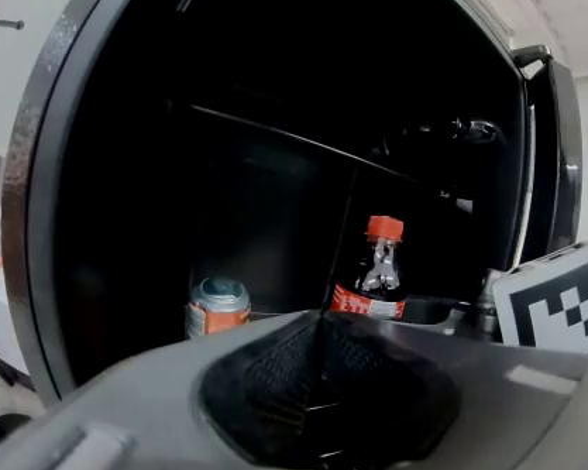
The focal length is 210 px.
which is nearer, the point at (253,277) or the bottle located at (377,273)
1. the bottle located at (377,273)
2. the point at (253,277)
1.
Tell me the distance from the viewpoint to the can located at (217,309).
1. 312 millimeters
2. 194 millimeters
2.
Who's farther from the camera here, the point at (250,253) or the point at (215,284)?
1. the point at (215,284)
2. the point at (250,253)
2.
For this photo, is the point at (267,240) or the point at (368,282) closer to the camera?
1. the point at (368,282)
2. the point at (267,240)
1.
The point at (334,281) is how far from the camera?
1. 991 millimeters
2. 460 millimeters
2.
